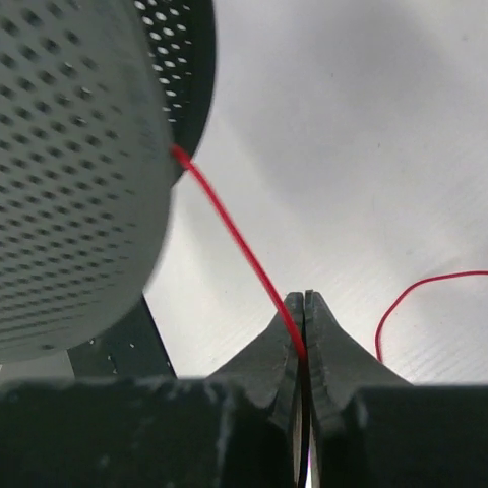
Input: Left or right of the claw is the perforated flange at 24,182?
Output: left
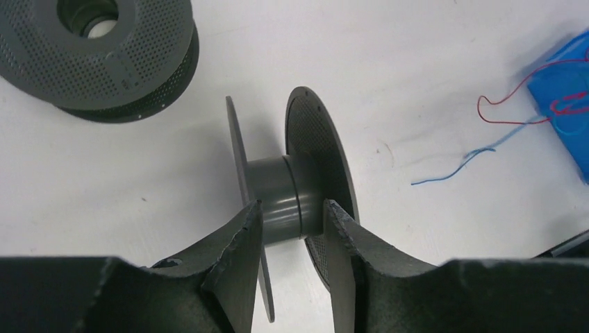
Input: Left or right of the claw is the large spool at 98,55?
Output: left
